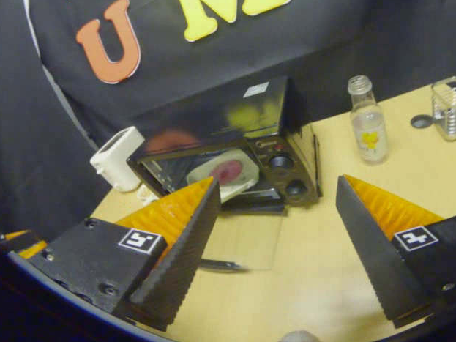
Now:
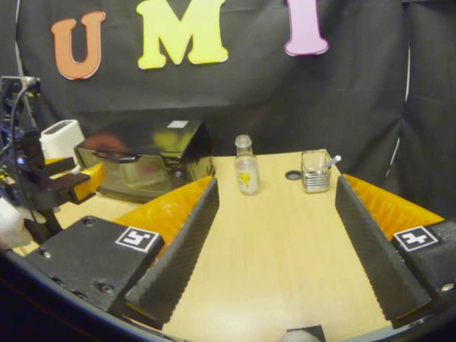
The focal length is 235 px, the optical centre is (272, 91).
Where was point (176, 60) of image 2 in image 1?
[230, 18]
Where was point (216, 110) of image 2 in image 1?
[298, 62]
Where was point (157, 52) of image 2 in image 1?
[203, 16]
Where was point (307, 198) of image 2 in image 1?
[453, 148]
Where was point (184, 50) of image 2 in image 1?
[236, 4]
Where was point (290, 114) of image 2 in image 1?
[390, 50]
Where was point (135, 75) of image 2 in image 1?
[185, 53]
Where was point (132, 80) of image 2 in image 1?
[184, 59]
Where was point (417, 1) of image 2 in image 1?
out of view
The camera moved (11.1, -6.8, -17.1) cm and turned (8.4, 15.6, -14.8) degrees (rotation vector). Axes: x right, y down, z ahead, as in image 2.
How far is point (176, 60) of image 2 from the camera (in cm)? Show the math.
Match in image 1: (230, 18)
Lens distortion: too large to triangulate
Depth ≈ 82.9 cm
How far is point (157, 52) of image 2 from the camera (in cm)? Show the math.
Match in image 1: (203, 16)
Lens distortion: too large to triangulate
Depth ≈ 80.7 cm
